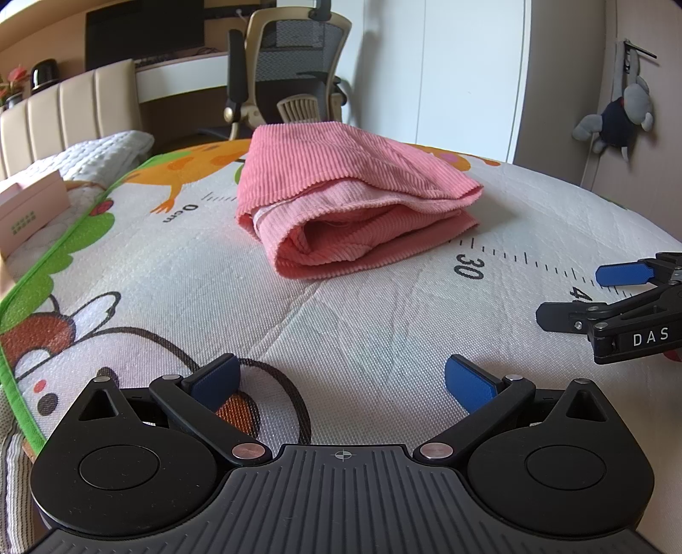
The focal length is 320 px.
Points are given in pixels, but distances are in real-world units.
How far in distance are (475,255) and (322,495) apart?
221 millimetres

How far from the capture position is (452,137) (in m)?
0.830

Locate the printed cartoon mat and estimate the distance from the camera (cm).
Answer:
[362,333], 16.9 cm

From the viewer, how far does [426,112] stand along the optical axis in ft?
2.886

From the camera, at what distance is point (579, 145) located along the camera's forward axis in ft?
2.560

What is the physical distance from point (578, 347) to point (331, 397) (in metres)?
0.156

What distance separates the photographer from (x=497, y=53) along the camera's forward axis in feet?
1.862

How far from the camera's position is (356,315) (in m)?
0.179

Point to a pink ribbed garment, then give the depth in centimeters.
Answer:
[341, 205], 19.7 centimeters

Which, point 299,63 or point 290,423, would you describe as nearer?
point 290,423

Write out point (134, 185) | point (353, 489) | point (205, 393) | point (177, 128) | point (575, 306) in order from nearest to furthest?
1. point (353, 489)
2. point (205, 393)
3. point (575, 306)
4. point (134, 185)
5. point (177, 128)

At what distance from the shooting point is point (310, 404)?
13.4 cm

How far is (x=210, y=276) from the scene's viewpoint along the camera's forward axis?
0.204 metres

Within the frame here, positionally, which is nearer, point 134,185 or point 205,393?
point 205,393

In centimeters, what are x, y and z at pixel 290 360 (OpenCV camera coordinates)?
(-2.5, 3.9, 15.3)

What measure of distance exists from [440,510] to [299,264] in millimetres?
172

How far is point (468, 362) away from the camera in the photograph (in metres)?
0.127

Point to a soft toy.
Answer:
(618, 119)

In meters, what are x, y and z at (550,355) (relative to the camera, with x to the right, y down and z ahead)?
(0.122, 0.043, 0.154)

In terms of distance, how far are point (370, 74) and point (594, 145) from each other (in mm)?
869
